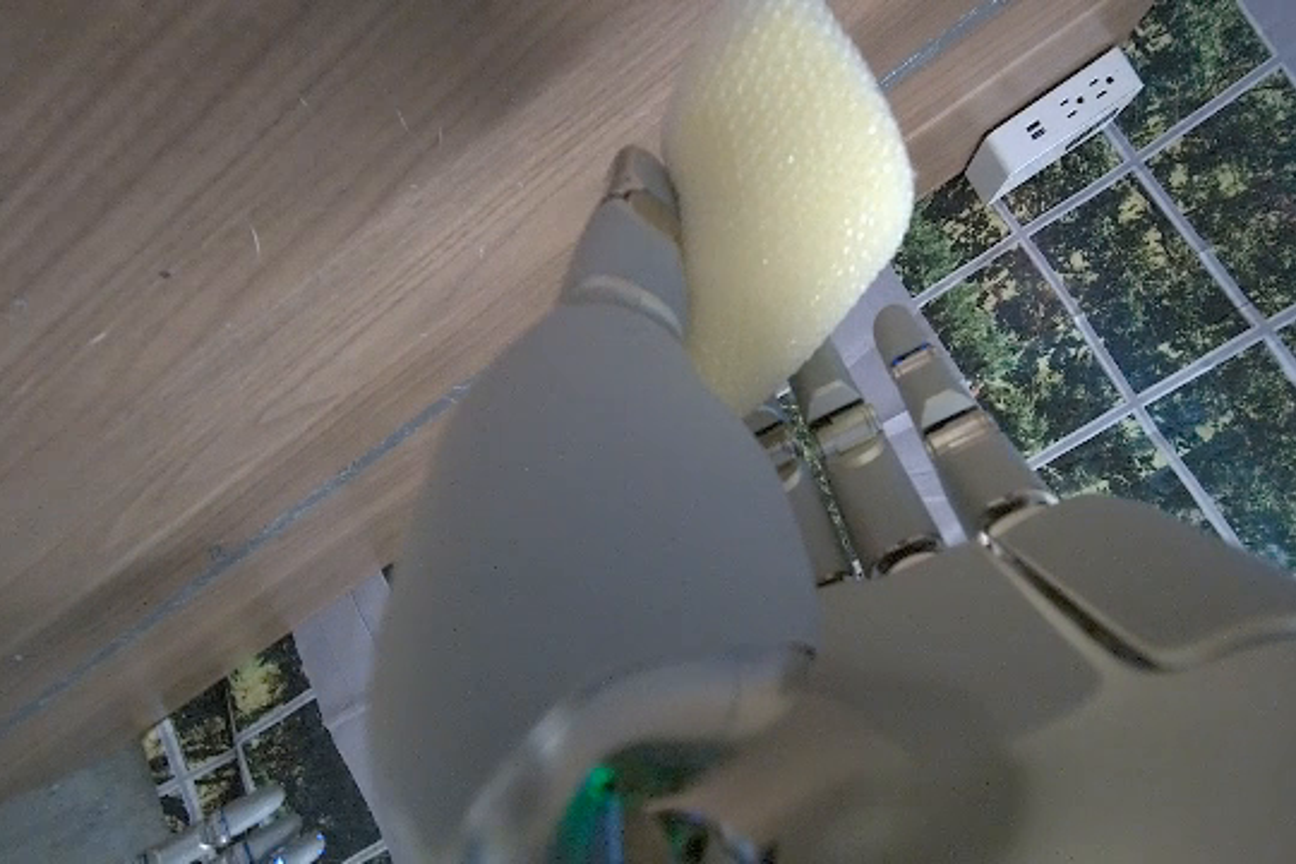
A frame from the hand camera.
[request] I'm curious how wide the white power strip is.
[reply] about 5.6 centimetres
